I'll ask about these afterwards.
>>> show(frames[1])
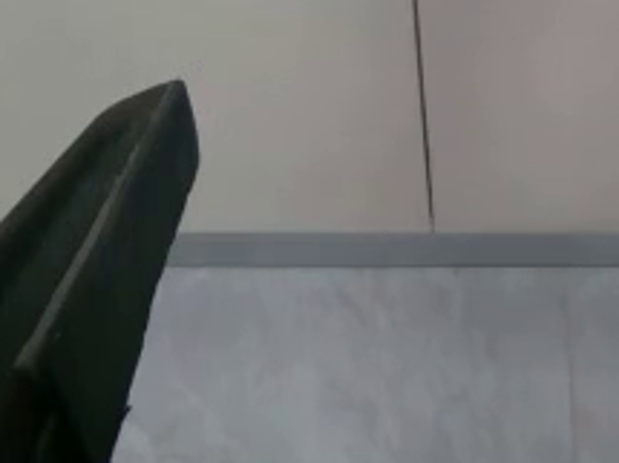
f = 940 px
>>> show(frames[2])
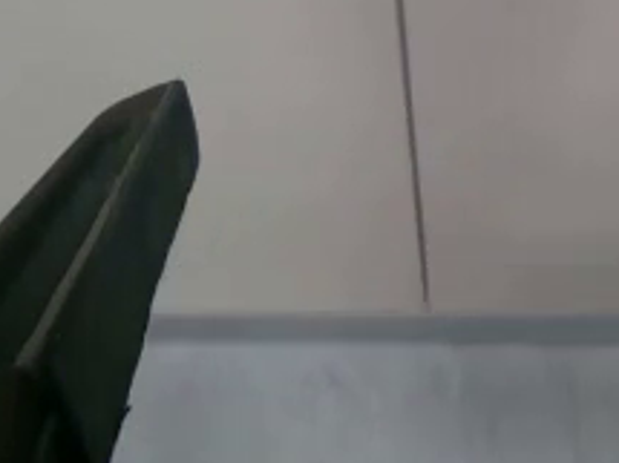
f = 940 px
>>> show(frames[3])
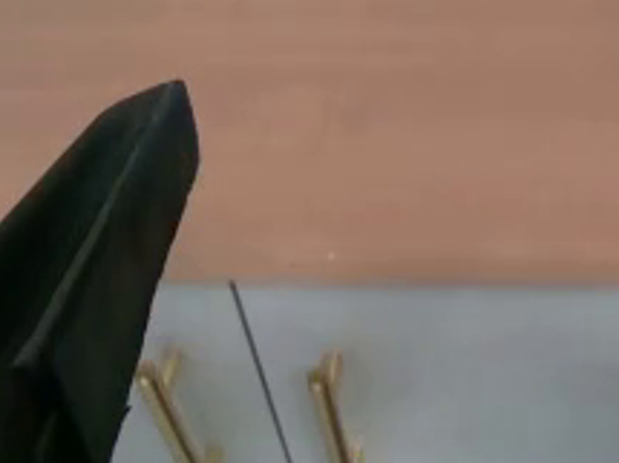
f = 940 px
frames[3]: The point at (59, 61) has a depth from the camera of 506 mm.
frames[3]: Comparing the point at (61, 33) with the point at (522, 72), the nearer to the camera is the point at (522, 72).
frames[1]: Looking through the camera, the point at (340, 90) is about 729 mm away.
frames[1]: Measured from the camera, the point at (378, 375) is 911 mm away.
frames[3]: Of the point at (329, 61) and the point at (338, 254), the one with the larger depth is the point at (329, 61).
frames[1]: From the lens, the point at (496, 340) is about 916 mm away.
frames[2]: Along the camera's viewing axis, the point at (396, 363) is 922 mm out.
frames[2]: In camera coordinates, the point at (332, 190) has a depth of 678 mm.
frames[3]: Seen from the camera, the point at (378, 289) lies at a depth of 382 mm.
